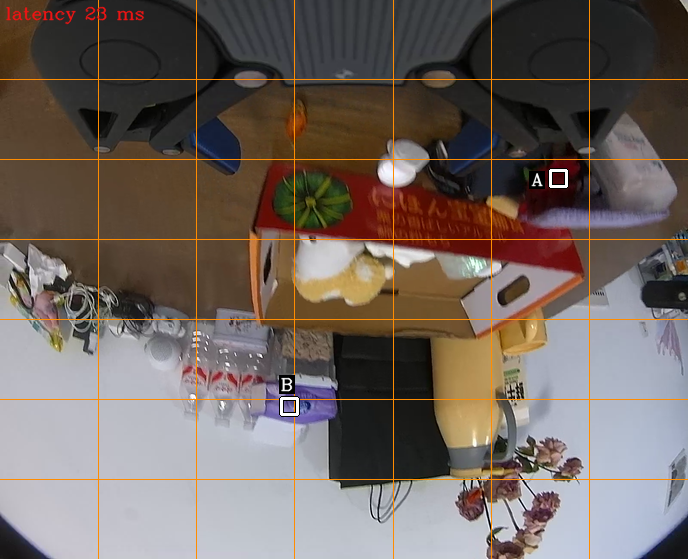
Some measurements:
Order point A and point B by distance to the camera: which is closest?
point A
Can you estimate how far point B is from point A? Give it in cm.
50.8
